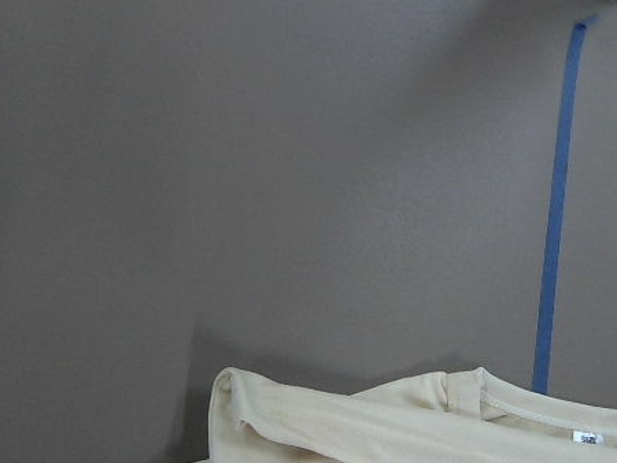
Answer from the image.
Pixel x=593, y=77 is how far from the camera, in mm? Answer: Roughly 418 millimetres.
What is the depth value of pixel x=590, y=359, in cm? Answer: Roughly 37.2 centimetres.
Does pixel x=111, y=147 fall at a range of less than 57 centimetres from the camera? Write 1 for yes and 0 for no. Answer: 1
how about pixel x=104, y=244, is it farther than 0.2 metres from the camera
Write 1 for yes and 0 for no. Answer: 1
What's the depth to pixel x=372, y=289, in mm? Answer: Roughly 340 millimetres.
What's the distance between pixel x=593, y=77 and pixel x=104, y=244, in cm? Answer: Roughly 32.3 centimetres.
